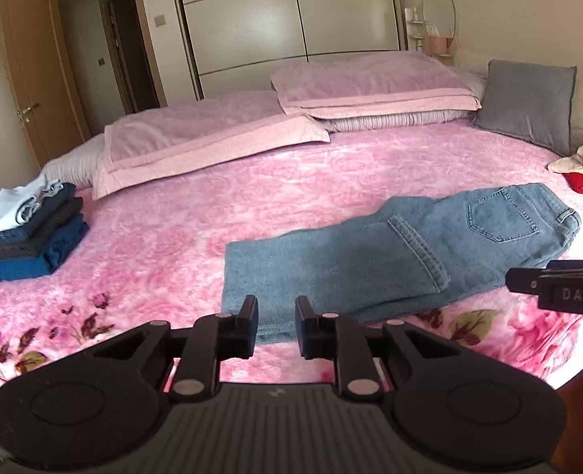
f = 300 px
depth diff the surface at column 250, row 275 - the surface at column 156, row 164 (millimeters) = -354
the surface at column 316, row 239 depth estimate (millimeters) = 468
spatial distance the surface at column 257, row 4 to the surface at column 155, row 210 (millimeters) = 1981
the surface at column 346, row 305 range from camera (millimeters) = 348
